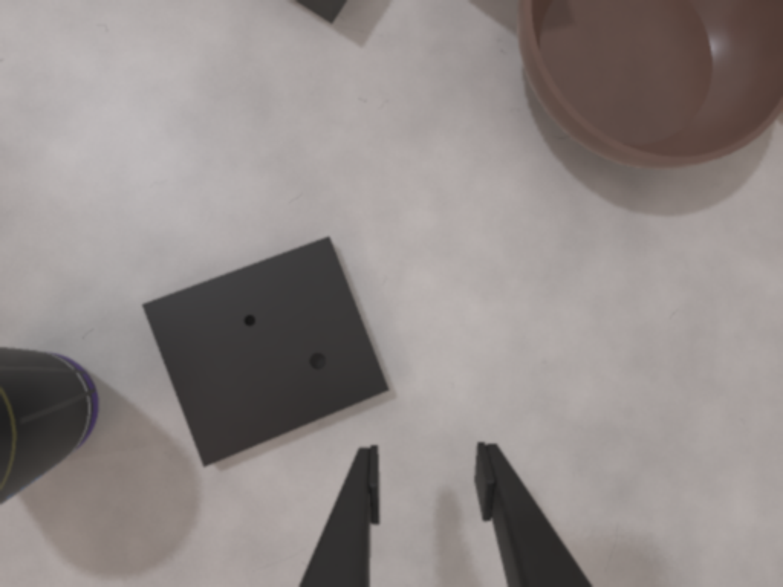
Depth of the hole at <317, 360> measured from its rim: 6mm
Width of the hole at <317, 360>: 7mm
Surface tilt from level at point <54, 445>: 85 degrees
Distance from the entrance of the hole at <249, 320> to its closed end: 10mm
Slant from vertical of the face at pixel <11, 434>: 3 degrees
